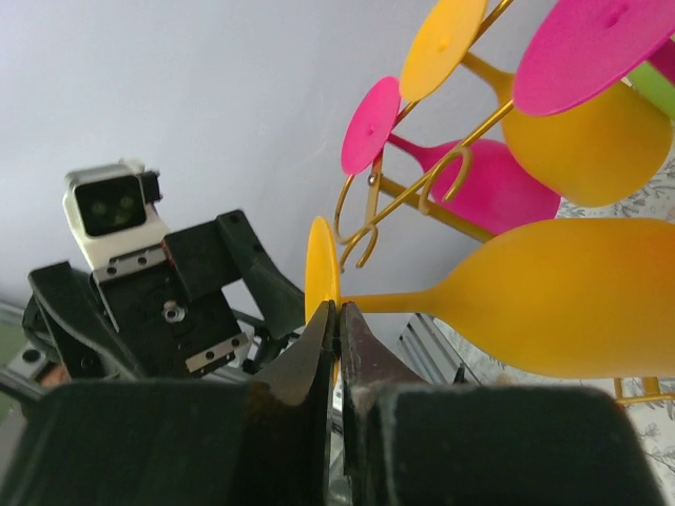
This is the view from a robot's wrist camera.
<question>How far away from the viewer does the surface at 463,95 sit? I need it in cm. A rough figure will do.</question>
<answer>Somewhere near 67 centimetres.</answer>
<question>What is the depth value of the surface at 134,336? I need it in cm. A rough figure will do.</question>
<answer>26 centimetres.</answer>
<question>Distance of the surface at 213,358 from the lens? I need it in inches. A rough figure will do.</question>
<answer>The surface at 213,358 sits about 11 inches away.</answer>
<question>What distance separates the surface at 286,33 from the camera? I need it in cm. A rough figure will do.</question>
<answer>Maybe 59 centimetres.</answer>
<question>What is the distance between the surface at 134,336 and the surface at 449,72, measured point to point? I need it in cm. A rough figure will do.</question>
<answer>Somewhere around 25 centimetres.</answer>
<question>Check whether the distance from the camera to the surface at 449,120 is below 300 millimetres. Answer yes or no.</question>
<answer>No</answer>
